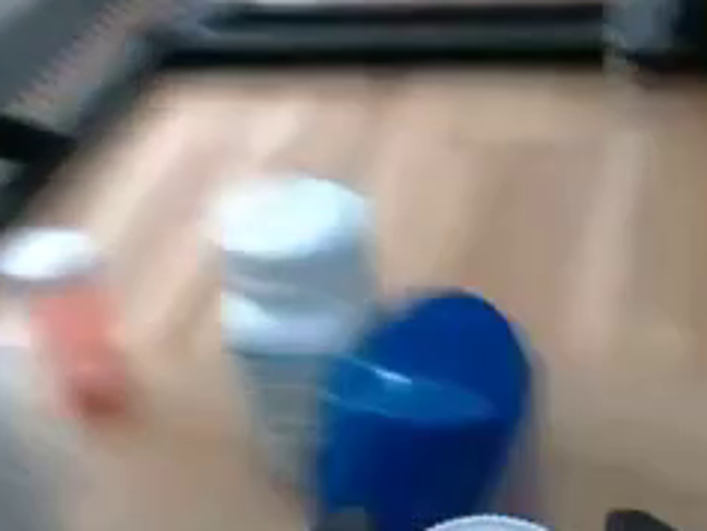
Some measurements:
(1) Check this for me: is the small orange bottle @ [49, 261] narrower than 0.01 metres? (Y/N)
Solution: N
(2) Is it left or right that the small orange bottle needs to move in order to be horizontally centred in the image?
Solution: right
